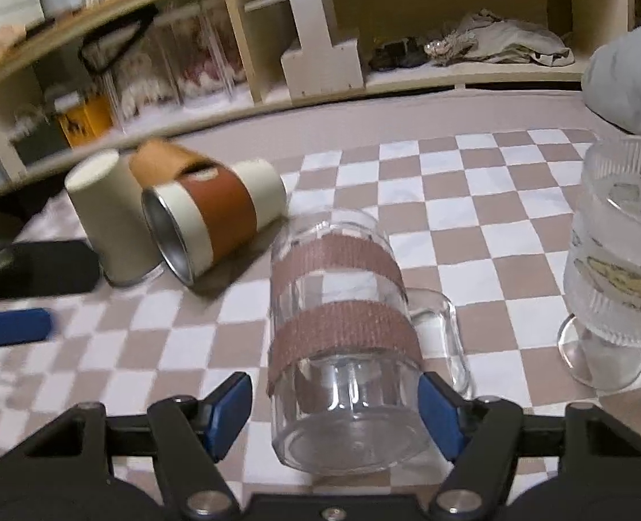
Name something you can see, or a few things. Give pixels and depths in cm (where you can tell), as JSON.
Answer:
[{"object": "clear glass mug", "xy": [345, 334]}, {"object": "brown sleeve", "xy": [208, 225], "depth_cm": 30.7}, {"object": "checkered cloth", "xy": [500, 242], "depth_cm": 29.6}, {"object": "cream cup", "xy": [108, 214], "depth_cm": 32.7}, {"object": "orange cup", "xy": [159, 159], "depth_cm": 38.4}, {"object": "frosted stemmed glass", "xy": [638, 253]}]

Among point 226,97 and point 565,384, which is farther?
point 226,97

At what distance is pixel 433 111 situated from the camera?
606mm

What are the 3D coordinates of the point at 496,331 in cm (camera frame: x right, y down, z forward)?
(10.7, 4.3, 24.2)

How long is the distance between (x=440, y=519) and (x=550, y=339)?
0.706 feet

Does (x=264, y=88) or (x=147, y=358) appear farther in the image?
(x=264, y=88)

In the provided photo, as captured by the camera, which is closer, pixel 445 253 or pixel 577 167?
pixel 445 253

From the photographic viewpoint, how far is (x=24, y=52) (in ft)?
2.116

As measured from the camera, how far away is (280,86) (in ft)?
2.504

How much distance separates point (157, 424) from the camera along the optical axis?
0.079 meters

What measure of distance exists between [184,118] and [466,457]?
2.733 feet

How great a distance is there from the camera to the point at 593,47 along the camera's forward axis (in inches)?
26.51

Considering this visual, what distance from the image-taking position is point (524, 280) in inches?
10.44

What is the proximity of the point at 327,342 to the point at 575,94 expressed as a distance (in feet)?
2.352

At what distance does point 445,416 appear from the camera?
100 millimetres

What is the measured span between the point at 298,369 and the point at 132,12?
869mm

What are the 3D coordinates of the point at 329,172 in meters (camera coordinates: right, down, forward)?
(0.009, -0.087, 0.419)

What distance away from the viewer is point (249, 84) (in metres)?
0.711
